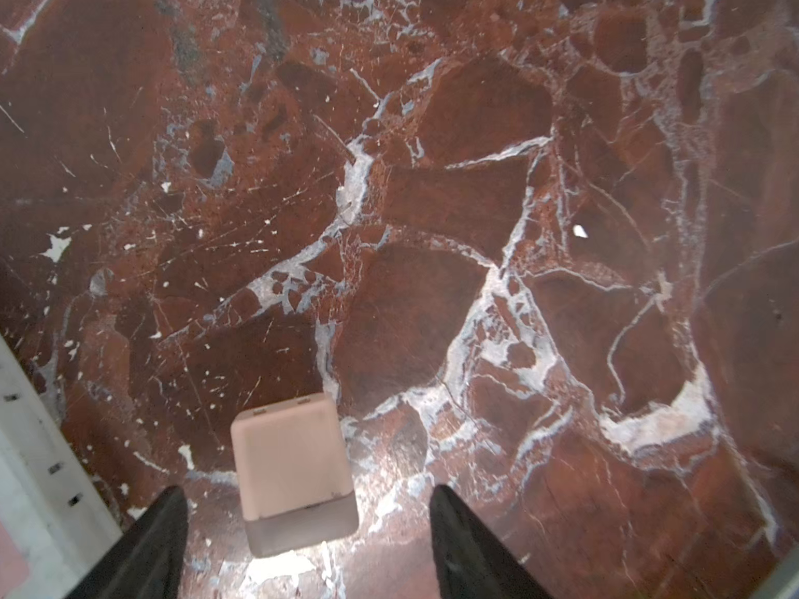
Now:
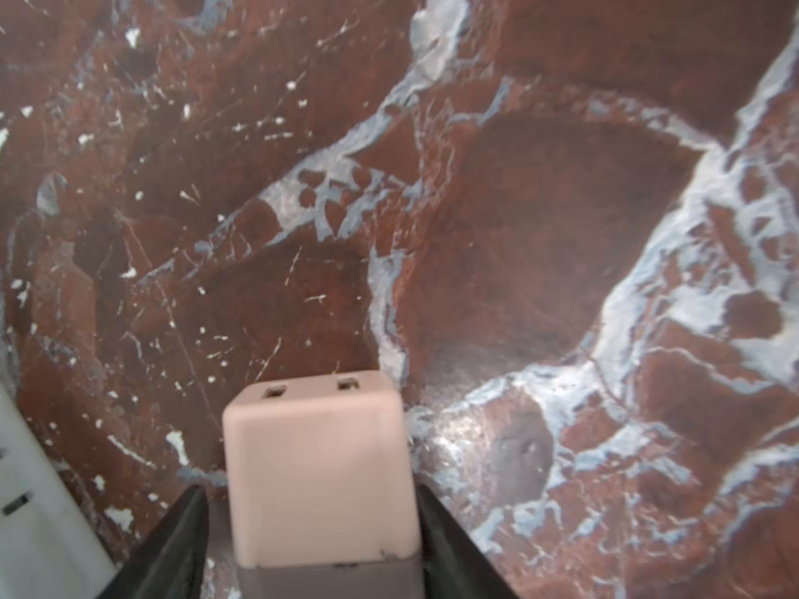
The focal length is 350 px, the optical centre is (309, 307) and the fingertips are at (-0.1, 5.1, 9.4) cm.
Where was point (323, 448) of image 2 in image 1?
[294, 438]
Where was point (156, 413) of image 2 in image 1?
[171, 433]
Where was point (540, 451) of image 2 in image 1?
[420, 440]
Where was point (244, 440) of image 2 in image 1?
[246, 439]
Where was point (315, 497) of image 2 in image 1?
[290, 467]
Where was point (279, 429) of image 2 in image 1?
[267, 429]
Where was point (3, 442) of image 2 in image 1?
[61, 458]
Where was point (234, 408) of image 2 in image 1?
[238, 421]
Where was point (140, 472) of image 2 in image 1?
[157, 477]
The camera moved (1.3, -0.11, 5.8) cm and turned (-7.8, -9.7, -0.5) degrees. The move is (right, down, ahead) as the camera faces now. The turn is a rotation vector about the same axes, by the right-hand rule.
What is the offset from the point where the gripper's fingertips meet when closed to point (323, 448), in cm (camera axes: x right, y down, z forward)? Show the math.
Match in image 1: (294, 438)
Lens distortion: small, but non-square pixels can throw off triangulation
Depth ≈ 7.4 cm
Right of the camera ≈ 0.3 cm
Down from the camera ≈ 2.8 cm
From the fingertips = (right, down, depth) - fingertips = (0.3, 2.8, 7.4) - (-0.1, 5.1, 9.4) = (0.4, -2.3, -2.0) cm
Between the fingers? no
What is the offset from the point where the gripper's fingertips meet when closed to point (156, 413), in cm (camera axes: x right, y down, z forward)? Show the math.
Match in image 1: (171, 433)
Lens distortion: small
With the camera's turn undone = (171, 433) rotated by (7.8, 9.7, 0.5) degrees = (239, 376)
Parallax in x = 239 - 156 = 83 px
Pixels from centre = 239 - 309 = -70 px
Depth = (focal length * move right - pixels from centre * move ahead) / parallax = (350 * 1.3 - (-70) * 5.8) / 83 = (455 - (-406)) / 83 = 861 / 83 = 10.4 cm
Right of the camera ≈ -4.6 cm
Down from the camera ≈ 3.0 cm
From the fingertips = (right, down, depth) - fingertips = (-4.6, 3.0, 10.4) - (-0.1, 5.1, 9.4) = (-4.5, -2.1, 1.0) cm
Between the fingers? no
